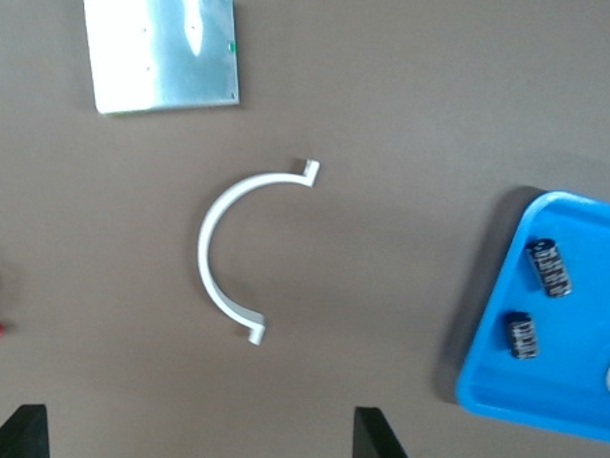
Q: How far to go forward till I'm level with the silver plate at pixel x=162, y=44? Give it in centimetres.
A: 31.7 centimetres.
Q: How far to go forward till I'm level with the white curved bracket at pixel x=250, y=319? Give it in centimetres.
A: 38.1 centimetres.
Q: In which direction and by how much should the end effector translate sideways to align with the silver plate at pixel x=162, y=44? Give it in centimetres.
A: Left 5.3 centimetres.
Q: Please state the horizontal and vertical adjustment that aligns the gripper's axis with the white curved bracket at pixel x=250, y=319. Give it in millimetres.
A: Right 28 millimetres; down 56 millimetres.
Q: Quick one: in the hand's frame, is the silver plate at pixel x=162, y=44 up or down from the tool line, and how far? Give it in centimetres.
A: Up 20.8 centimetres.
